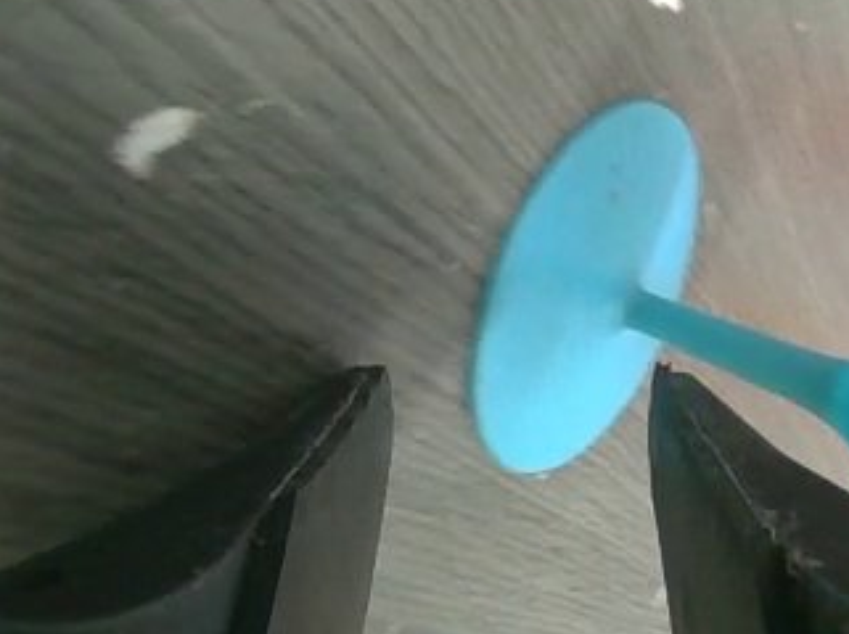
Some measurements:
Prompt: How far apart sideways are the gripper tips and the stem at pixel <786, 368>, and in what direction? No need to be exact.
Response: 2 in right, roughly.

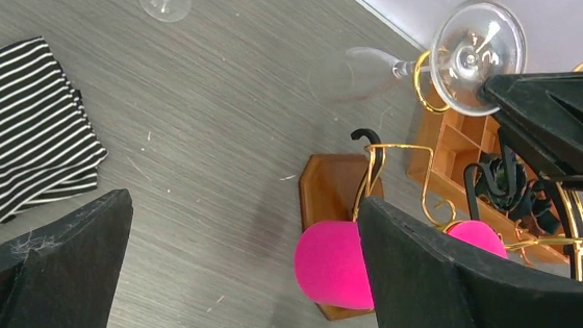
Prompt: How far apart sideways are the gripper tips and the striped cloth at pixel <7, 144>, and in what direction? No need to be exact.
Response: 9 in left, roughly.

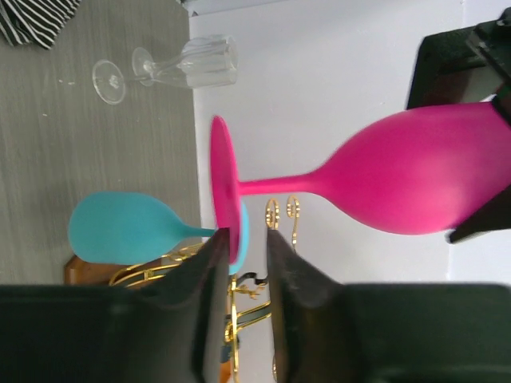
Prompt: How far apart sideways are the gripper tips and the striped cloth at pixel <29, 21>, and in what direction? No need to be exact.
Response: 10 in left, roughly.

